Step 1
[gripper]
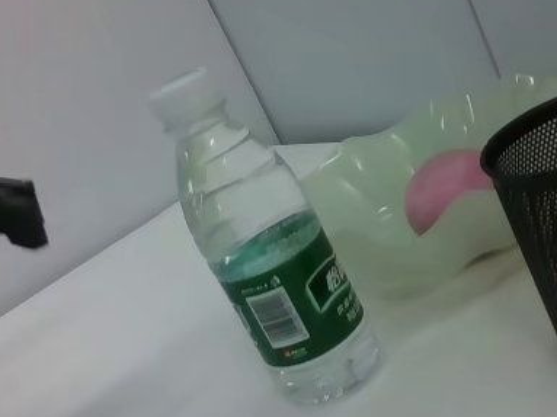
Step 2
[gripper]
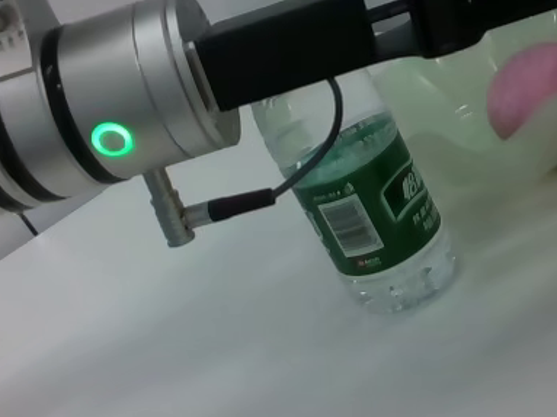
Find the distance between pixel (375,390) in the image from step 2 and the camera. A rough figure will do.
392 mm

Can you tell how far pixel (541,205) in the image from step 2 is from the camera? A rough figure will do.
458 mm

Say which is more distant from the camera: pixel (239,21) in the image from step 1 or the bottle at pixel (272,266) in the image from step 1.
pixel (239,21) in the image from step 1

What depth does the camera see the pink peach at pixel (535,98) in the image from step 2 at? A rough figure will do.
460 mm

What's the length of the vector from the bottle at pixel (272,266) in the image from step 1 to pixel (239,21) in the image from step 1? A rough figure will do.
578 mm

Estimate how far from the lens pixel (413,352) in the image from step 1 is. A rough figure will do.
459 mm

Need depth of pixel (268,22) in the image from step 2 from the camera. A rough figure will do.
285 mm

